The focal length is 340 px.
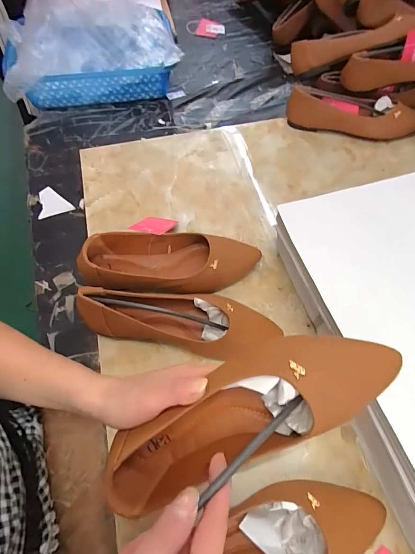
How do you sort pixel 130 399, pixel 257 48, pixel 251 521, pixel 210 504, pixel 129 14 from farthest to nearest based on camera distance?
pixel 257 48
pixel 129 14
pixel 251 521
pixel 130 399
pixel 210 504

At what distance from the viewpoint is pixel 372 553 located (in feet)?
1.129

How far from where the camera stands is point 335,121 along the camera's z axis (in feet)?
2.094

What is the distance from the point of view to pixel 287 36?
81.4cm

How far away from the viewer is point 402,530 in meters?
0.351

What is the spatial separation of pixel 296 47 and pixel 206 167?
1.032 ft

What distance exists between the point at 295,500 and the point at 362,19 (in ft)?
2.647

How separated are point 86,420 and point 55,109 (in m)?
0.610

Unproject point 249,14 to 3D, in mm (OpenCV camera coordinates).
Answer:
(113, -700, 917)

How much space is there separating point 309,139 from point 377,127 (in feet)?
0.404

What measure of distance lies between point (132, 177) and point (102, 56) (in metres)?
0.303

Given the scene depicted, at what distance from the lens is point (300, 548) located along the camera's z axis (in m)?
0.328

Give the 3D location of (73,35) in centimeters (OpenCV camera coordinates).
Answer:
(-26.7, -47.9, 68.1)

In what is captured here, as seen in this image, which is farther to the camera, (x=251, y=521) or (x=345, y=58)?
(x=345, y=58)

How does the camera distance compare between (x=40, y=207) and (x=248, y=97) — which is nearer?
(x=40, y=207)

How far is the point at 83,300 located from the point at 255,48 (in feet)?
2.542

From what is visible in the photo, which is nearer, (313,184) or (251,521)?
(251,521)

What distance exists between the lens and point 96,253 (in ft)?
1.618

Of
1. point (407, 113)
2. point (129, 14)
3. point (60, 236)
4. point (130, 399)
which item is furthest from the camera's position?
point (129, 14)

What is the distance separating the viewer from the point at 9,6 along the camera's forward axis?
2.587ft

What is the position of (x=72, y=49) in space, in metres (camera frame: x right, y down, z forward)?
(-0.278, -0.469, 0.706)

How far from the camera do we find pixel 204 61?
0.802 metres

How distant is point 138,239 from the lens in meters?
0.484
